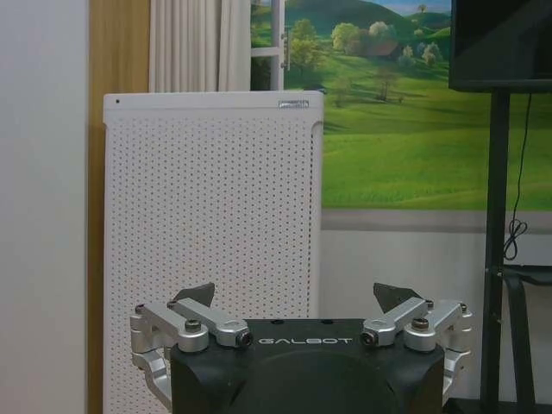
1. Depth-wise, point (29, 256) or point (443, 283): which comes first?
point (29, 256)
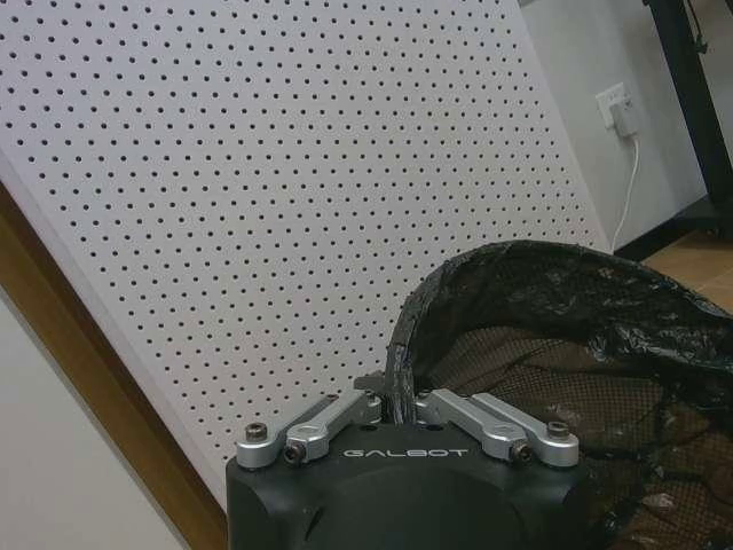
2. Depth-wise, point (221, 362) or point (712, 144): which comes first?
point (221, 362)
